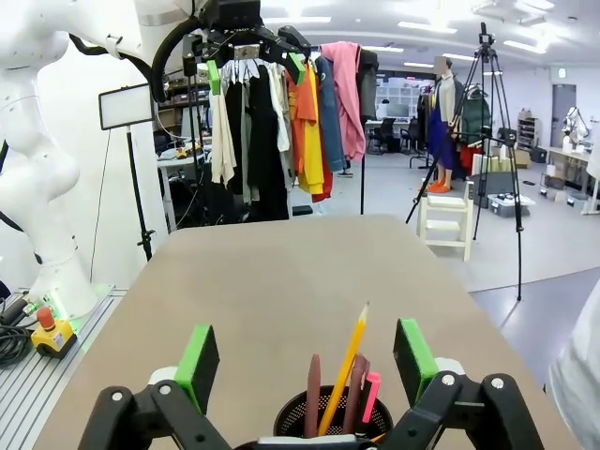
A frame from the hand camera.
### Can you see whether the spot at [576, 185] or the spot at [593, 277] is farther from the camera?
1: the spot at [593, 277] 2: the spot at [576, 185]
2: the spot at [576, 185]

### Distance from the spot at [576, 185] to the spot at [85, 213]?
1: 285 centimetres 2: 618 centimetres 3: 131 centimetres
2: 618 centimetres

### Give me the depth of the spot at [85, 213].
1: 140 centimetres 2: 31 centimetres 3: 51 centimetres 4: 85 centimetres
1: 140 centimetres

